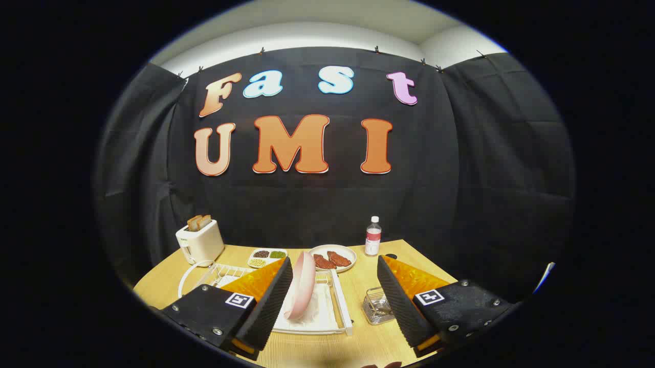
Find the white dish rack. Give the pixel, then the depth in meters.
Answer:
[342,306], 0.238 meters

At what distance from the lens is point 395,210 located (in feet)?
2.58

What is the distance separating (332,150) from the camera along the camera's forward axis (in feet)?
2.38

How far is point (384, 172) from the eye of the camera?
761 mm

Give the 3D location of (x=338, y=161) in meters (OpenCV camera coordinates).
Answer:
(0.028, -0.148, 0.734)

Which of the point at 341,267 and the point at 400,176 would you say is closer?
the point at 341,267

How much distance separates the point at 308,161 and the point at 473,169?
0.83 m

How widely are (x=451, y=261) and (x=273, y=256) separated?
0.97m

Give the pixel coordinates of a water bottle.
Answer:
(372, 236)

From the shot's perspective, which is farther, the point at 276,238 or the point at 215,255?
the point at 276,238

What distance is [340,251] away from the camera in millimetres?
643

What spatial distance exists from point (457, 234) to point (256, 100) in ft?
4.39

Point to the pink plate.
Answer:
(302, 286)

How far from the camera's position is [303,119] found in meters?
0.69

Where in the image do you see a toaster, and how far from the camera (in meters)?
(200,241), 0.416 meters

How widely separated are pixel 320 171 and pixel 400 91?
68.8cm

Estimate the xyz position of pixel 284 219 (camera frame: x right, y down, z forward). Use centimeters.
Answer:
(-21.9, 14.9, 74.1)

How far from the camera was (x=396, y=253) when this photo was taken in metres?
0.61

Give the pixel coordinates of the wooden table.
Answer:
(358, 337)

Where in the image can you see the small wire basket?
(377, 305)

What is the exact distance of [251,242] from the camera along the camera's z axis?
0.74 metres

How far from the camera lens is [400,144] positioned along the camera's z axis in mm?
753
